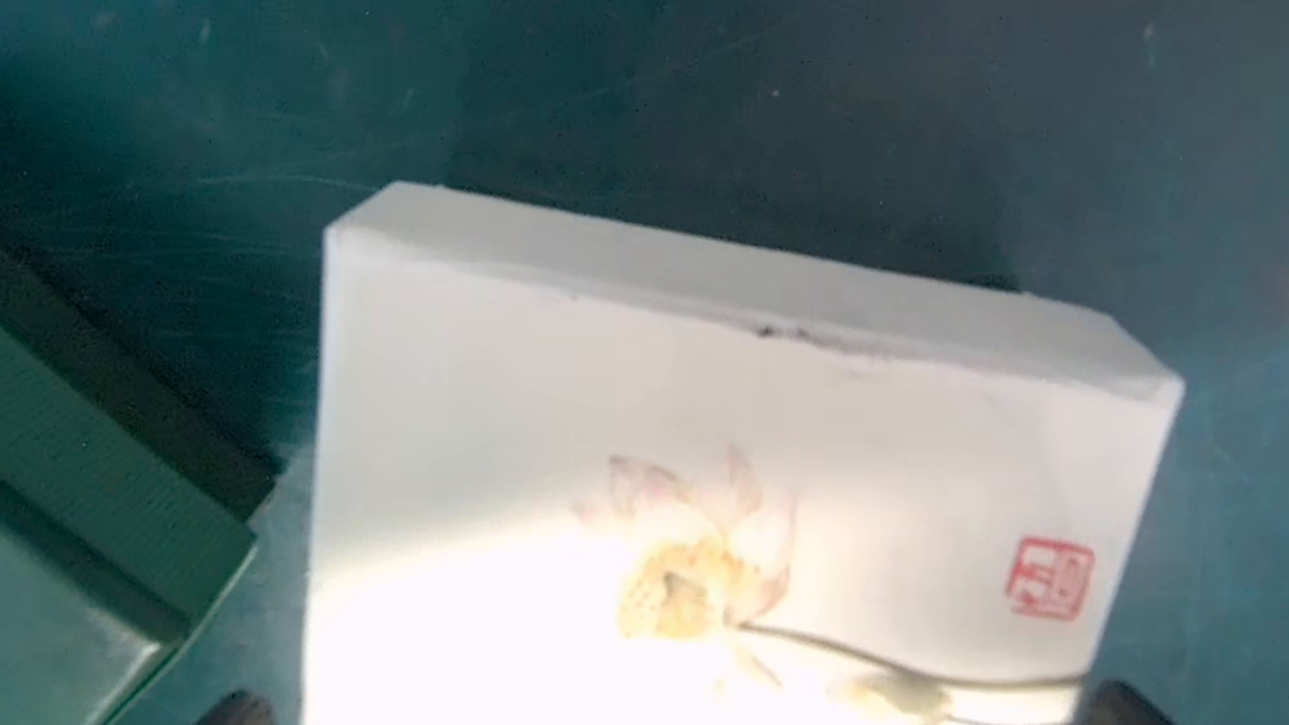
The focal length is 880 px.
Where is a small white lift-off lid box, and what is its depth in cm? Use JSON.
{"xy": [651, 434], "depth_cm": 9.0}
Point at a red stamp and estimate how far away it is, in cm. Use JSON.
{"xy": [1051, 564], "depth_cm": 9.2}
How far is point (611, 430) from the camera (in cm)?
9.0
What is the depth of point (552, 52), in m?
0.116
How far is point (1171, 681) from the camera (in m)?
0.135
